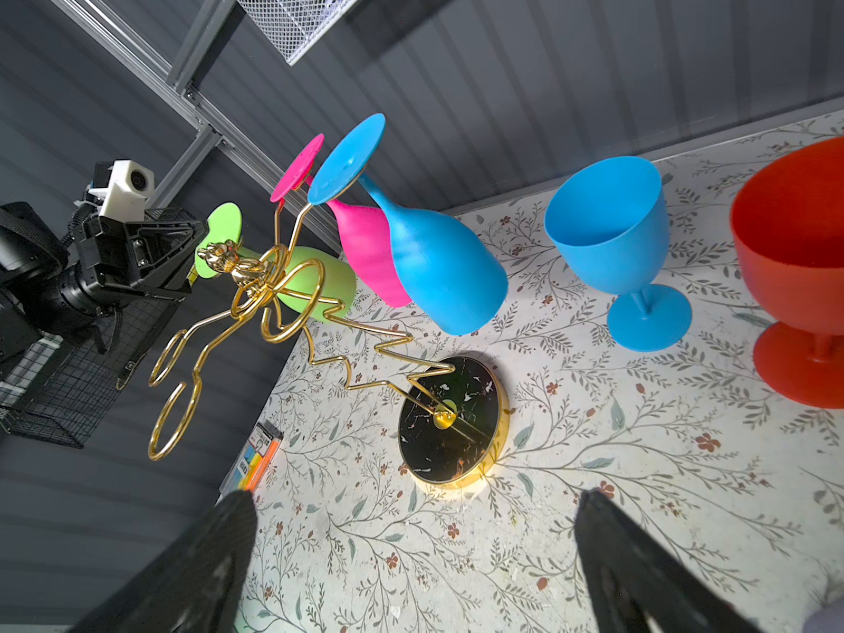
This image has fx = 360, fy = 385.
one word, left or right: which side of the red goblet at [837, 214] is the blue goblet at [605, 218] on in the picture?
left
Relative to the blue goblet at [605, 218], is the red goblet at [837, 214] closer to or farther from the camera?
closer
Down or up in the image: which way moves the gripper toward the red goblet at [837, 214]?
up
